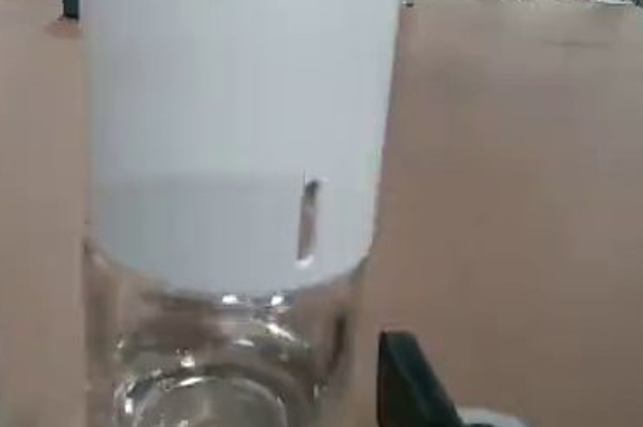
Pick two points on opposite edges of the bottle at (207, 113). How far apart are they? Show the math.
Physical span ≈ 5.4 cm
Edges: (88, 113), (385, 113)
Span in pixels = 385 − 88 = 297 px
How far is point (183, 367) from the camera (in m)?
0.127
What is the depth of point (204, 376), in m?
0.127
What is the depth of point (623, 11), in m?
1.169
